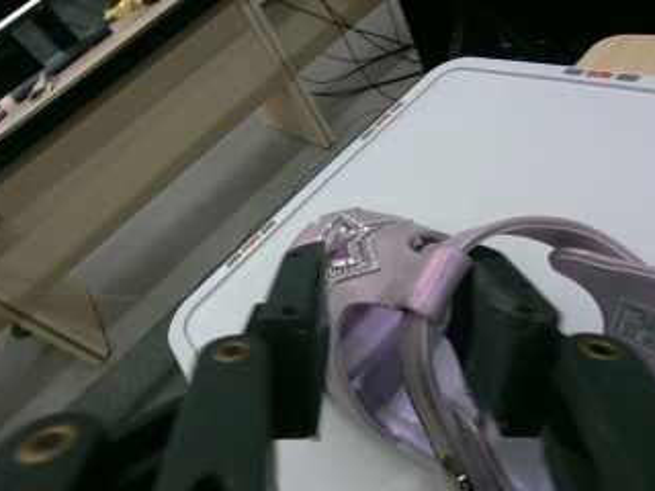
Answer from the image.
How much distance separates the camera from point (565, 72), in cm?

22

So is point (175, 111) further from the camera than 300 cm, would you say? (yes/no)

no

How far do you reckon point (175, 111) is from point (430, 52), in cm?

85

